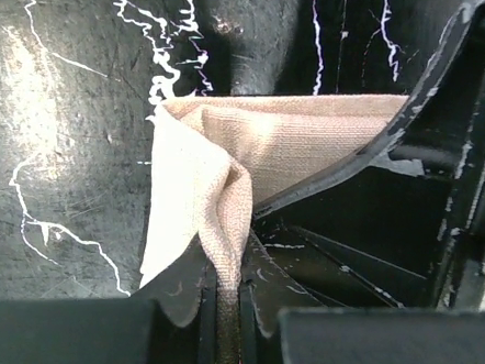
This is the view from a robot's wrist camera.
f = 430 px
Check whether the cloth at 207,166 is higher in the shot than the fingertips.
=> Yes.
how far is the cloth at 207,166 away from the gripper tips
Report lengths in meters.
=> Looks like 0.03 m.
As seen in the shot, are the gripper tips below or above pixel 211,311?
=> The gripper tips appear above pixel 211,311 in the shot.
